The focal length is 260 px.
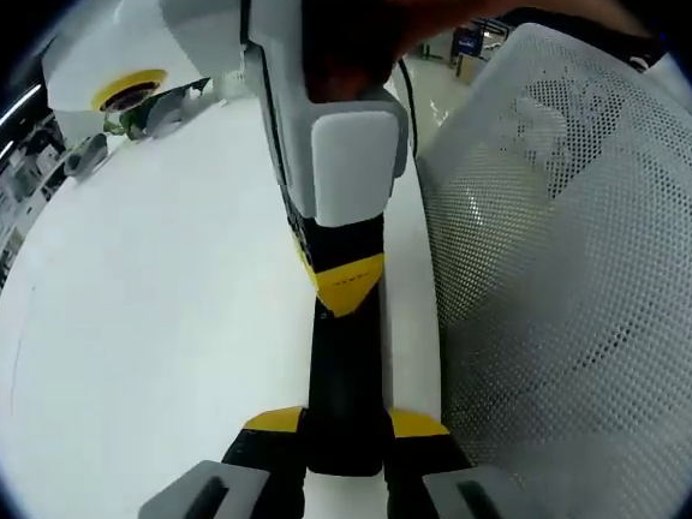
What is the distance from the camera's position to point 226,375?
12.7 cm

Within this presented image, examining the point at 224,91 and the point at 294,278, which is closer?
the point at 294,278

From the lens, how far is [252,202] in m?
0.217

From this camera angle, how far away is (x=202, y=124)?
0.381 meters

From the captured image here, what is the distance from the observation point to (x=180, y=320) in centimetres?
14.8

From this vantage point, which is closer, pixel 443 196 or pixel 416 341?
pixel 416 341

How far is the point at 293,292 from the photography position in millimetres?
160

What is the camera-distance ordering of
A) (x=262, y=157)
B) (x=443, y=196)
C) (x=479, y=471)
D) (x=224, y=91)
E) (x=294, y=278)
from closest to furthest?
(x=479, y=471)
(x=294, y=278)
(x=443, y=196)
(x=262, y=157)
(x=224, y=91)

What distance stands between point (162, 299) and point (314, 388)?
138 millimetres

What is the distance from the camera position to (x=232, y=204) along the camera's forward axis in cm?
21.8

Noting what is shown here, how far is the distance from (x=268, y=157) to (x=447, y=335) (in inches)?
10.04

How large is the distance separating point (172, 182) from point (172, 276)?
0.541 ft

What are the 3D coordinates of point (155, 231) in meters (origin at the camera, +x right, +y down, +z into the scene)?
(-0.193, -0.033, 0.204)

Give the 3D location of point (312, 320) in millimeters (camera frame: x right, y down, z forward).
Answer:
(-20, 36, 148)

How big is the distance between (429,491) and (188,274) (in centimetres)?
20.1

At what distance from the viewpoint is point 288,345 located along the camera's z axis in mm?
139

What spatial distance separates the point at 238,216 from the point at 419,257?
0.154 m

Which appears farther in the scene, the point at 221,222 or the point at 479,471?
the point at 221,222

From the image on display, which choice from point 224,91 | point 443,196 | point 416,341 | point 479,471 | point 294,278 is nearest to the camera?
point 479,471

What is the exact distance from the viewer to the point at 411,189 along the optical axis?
0.732ft

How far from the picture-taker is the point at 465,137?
17.9 cm

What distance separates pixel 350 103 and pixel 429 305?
0.439 feet

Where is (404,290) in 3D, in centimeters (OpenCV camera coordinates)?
(3.7, 1.9, 16.0)
